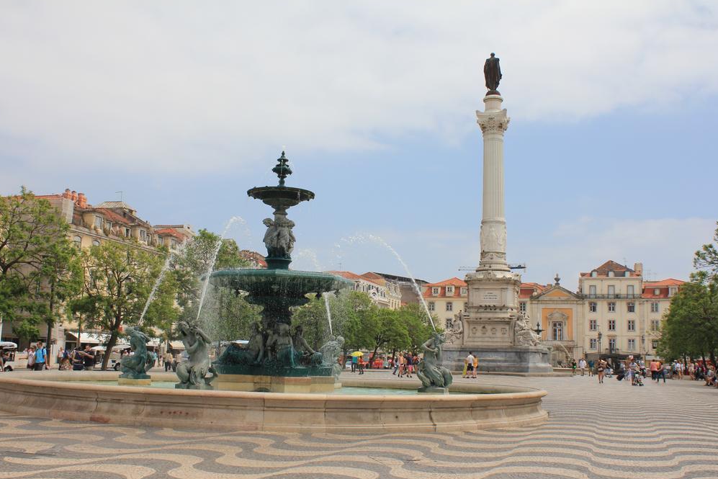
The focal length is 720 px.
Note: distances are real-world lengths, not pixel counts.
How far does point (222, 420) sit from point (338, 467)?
2.77 meters

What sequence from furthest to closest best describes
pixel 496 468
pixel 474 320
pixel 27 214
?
pixel 474 320 > pixel 27 214 > pixel 496 468

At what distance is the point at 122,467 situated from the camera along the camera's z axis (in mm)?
6777

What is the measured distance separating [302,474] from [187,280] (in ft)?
135

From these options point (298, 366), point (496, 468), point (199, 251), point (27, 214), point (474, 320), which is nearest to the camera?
point (496, 468)

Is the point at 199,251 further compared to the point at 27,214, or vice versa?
the point at 199,251

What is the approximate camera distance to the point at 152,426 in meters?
9.58

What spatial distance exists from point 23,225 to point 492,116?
27404mm

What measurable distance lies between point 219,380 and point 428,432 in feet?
17.0

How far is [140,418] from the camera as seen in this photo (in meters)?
9.68

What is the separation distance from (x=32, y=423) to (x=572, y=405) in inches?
481

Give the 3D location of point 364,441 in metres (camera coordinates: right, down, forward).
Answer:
(0.06, 2.52, 8.94)

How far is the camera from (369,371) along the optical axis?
45.9m

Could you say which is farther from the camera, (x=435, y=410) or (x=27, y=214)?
(x=27, y=214)

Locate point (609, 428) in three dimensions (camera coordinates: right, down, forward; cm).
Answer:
(419, 317, 1203)

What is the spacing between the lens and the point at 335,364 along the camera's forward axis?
50.5 feet

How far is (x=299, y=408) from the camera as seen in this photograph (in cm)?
943

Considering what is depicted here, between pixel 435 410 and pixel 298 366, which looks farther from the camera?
pixel 298 366

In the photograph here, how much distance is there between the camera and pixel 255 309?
1652 inches

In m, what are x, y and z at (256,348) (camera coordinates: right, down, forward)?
(-1.97, 2.11, 13.85)

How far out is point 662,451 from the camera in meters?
9.34

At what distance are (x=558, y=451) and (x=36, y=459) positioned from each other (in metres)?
5.91

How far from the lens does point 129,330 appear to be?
13441 mm
